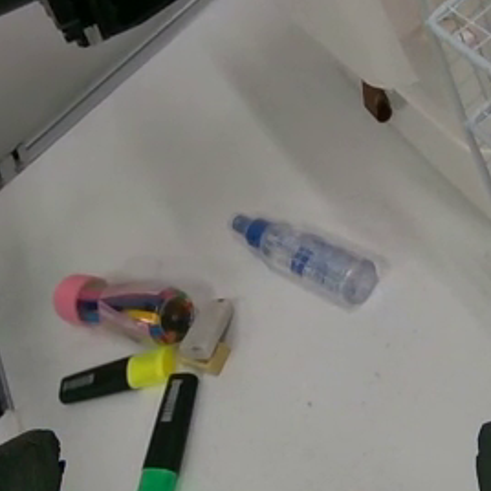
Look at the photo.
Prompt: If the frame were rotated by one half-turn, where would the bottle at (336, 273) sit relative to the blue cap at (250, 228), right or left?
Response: left

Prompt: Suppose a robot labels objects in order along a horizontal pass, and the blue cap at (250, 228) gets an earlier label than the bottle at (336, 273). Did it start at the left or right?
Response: left

